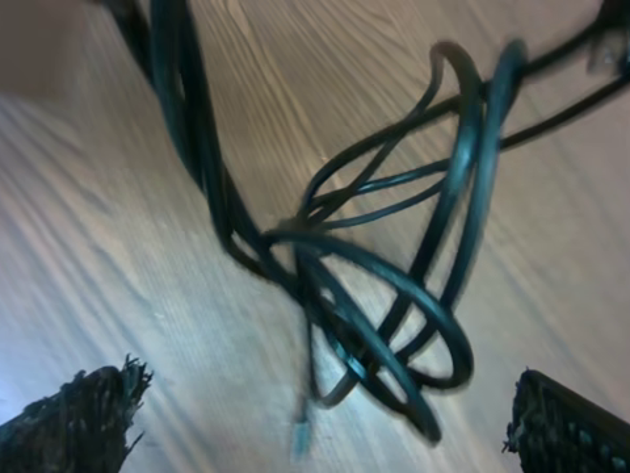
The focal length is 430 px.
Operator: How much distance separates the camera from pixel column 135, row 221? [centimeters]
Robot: 30.6 cm
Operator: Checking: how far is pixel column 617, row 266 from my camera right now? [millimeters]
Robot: 354 mm
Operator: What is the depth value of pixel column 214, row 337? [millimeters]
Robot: 292 mm
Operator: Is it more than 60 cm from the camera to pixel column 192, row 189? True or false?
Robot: false
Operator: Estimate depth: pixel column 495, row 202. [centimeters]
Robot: 35.3 cm
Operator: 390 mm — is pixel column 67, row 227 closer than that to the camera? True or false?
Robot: true
